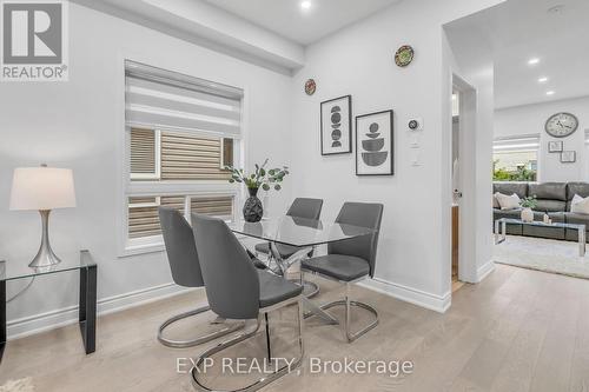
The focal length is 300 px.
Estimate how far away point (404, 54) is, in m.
2.73
